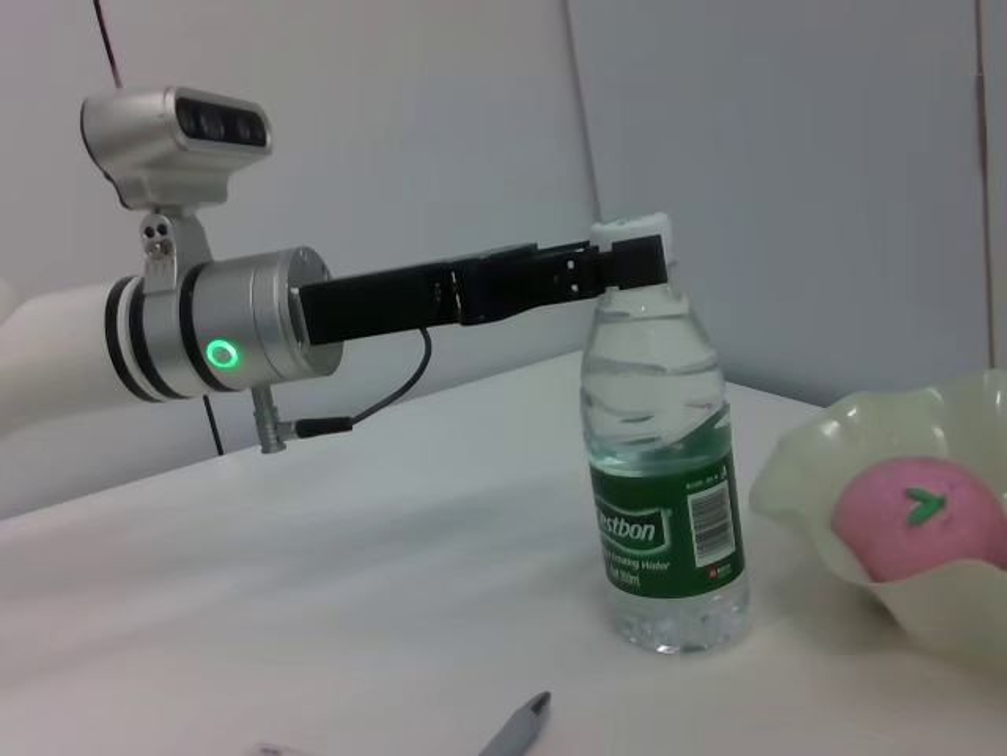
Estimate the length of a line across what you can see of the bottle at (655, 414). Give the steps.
Actual span ≈ 17.7 cm
Edge pixels: (631, 221), (685, 652)
Span in the image = √((685 − 631)² + (652 − 221)²) = 434 px
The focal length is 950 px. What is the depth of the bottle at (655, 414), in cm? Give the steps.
Depth = focal length × actual span ÷ span in the image = 950 × 17.7 ÷ 434 = 38.7 cm
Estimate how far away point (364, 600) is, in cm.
48.9
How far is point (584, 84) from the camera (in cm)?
83.4
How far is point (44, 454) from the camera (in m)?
0.73
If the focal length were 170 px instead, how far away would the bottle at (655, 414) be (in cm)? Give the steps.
Depth = focal length × actual span ÷ span in the image = 170 × 17.7 ÷ 434 = 6.9 cm
